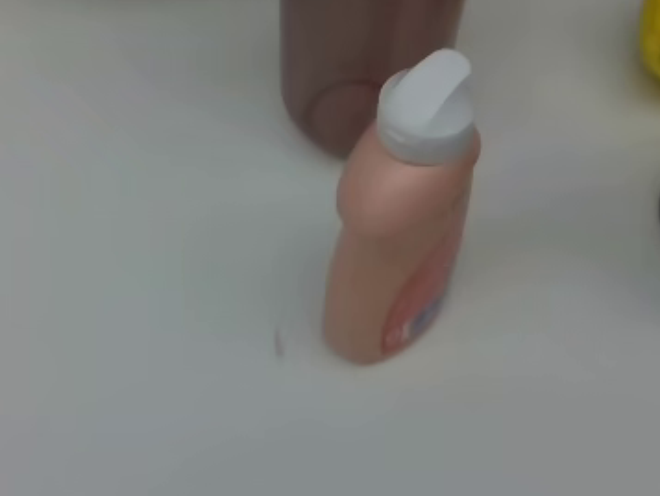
Input: So how far is the point at (642, 287) from the point at (85, 300)? [m] Tell me briefly.
Output: 0.184m
Input: The point at (26, 150) is how far from the camera? [m] Tell me briefly.
Output: Its depth is about 0.395m.
Input: What depth does the camera see the point at (85, 300) at? [m] Tell me briefly.
Output: Looks like 0.361m.
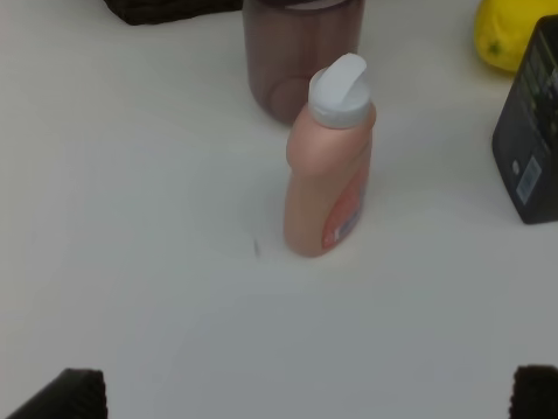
Input: So how far is the point at (471, 67) from the point at (137, 227)? [m] Tell me briefly.
Output: 0.220m
Input: The point at (193, 103) is how far from the camera? [m] Tell me briefly.
Output: Its depth is about 0.406m.
Input: What depth does the camera see the point at (137, 227) at? [m] Tell me briefly.
Output: Looks like 0.359m.
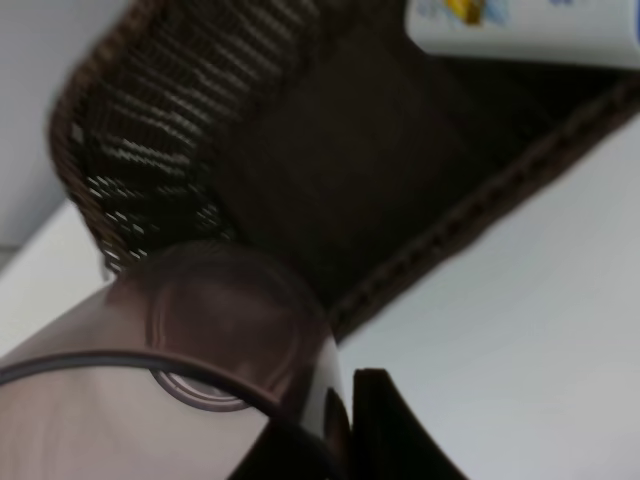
Input: So how far is the point at (255, 209) from the point at (150, 176)? [m] Tell me briefly.
Output: 0.069m
Input: The point at (215, 163) is how far from the camera? [m] Tell me briefly.
Output: Its depth is about 0.399m.
Input: What depth does the camera see the point at (150, 176) at? [m] Tell me briefly.
Output: Looks like 0.385m.
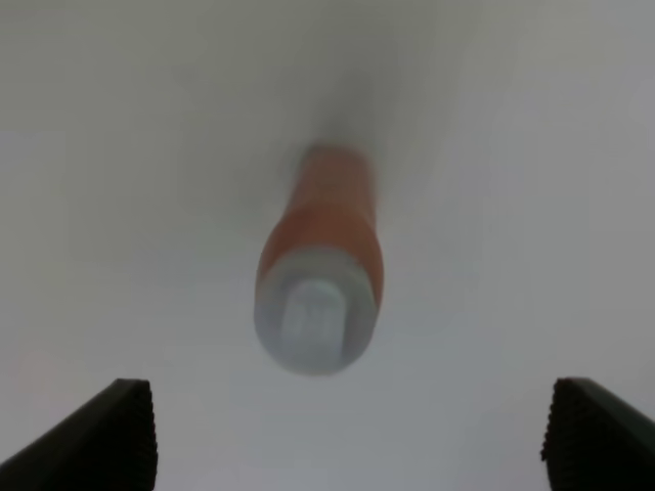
Input: So how far is the point at (595, 344) from the point at (607, 240)? [m] Tell me briefly.
Output: 0.047m
Input: The point at (595, 344) is how far from the camera? [m] Tell me briefly.
Output: Its depth is about 0.270m.
Input: What depth does the camera see the point at (138, 136) at? [m] Tell me briefly.
Output: Looks like 0.250m.
